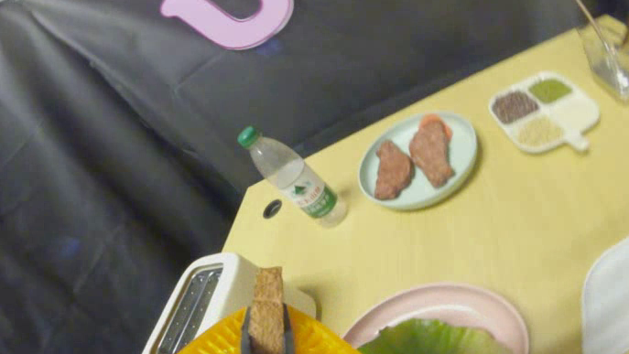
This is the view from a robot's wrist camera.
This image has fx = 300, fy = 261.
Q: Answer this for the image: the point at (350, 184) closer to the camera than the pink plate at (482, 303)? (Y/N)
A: N.
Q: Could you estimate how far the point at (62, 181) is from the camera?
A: 592 mm.
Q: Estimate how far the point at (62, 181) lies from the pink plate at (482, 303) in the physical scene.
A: 911 mm.
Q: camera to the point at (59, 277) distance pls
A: 511 mm.
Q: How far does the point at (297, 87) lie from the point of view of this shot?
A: 750 mm.
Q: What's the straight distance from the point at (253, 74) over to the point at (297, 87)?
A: 124 mm.
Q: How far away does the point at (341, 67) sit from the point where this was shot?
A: 695 mm.
